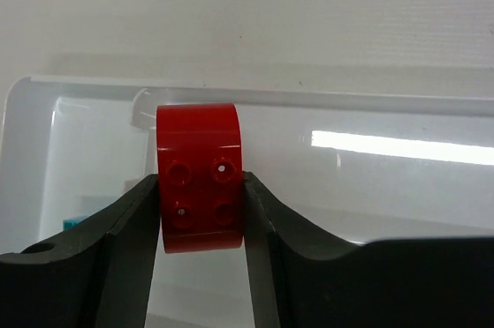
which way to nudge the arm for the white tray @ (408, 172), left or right right
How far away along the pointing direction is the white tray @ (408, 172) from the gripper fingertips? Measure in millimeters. 24 millimetres
